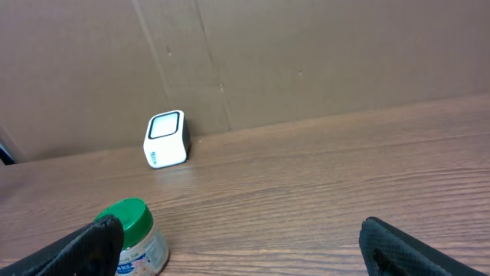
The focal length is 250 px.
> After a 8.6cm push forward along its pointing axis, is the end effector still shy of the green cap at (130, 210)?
Yes.
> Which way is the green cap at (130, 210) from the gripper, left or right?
Left.
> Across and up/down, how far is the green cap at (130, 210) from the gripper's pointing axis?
Left 13.4cm, down 13.0cm.
